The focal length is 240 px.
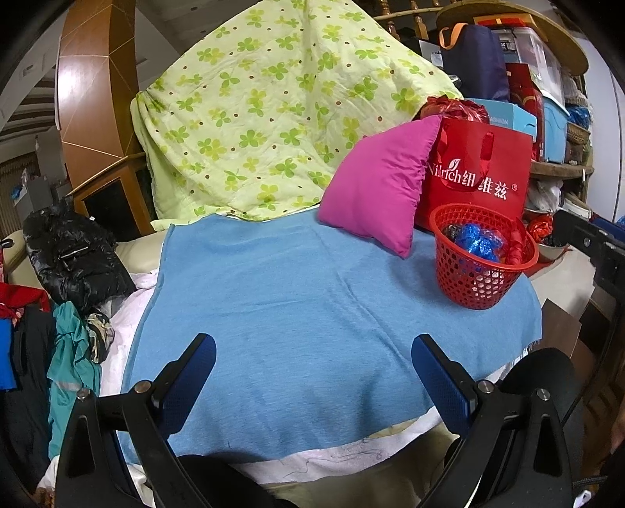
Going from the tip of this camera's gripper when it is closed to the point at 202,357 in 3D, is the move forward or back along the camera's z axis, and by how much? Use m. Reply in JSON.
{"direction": "back", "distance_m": 0.035}

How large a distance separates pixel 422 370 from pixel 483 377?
35.5 cm

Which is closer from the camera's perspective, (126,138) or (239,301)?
(239,301)

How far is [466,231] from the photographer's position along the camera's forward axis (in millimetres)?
355

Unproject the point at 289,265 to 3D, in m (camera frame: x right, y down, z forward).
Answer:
(-0.057, -0.008, 0.605)

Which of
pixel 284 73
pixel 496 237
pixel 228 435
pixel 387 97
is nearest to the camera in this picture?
pixel 228 435

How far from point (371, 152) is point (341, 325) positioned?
48.5cm

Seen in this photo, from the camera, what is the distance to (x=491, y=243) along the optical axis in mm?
337

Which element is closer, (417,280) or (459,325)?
(459,325)

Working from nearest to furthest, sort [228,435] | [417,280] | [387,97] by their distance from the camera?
[228,435], [417,280], [387,97]

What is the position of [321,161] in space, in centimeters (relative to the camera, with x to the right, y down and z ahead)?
(4.5, -50.8, 106.0)

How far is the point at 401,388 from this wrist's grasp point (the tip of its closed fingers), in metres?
0.252

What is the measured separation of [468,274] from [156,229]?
1097mm

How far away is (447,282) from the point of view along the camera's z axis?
1.335ft

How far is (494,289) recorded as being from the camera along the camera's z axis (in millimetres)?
332

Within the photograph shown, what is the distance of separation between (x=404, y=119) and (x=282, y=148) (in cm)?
58.7

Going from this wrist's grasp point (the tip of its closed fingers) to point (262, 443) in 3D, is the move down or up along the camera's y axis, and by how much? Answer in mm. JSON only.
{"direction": "down", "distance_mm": 205}

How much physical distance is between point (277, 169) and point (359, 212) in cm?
60.9

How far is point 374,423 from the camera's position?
10.76 inches

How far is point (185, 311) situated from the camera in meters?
0.515

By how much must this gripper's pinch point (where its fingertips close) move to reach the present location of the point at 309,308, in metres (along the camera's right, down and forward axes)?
(-0.004, 0.043, 0.334)

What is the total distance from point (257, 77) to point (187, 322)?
111.0cm

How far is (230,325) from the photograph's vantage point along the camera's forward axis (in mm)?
460

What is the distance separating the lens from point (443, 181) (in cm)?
52.1

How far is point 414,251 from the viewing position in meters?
0.572

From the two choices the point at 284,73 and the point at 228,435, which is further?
the point at 284,73

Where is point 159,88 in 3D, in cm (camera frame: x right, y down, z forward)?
(-76.9, -90.4, 76.0)
